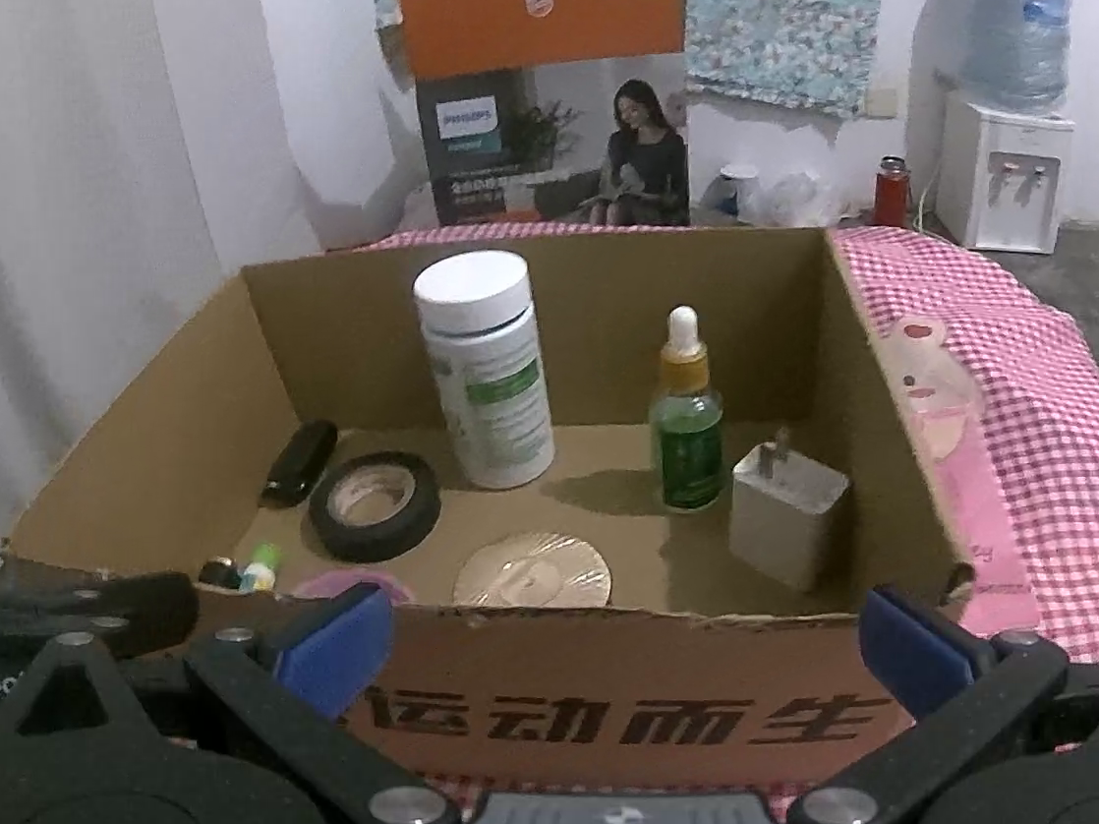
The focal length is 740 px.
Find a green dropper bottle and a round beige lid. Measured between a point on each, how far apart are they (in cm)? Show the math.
Green dropper bottle: at (688, 427), depth ≈ 31.1 cm
Round beige lid: at (533, 570), depth ≈ 26.0 cm
Gap across the image ≈ 7.9 cm
Depth gap = 31.1 − 26.0 = 5.1 cm
Total distance = √(gap across the image² + depth gap²) = √(7.9² + 5.1²) = 9.4 cm
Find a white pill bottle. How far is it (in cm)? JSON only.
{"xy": [487, 378], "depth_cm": 32.2}
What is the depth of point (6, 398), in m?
0.90
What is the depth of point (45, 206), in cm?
90.9
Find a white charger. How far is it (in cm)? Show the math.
Pixel: (785, 512)
Edge pixels: (732, 488), (830, 531)
Size in pixels = √((830 − 732)² + (531 − 488)²) = 107 px
Real size ≈ 4.3 cm
Depth = focal length × real size ÷ size in pixels = 740 × 4.3 ÷ 107 = 29.7 cm
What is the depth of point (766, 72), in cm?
163.8
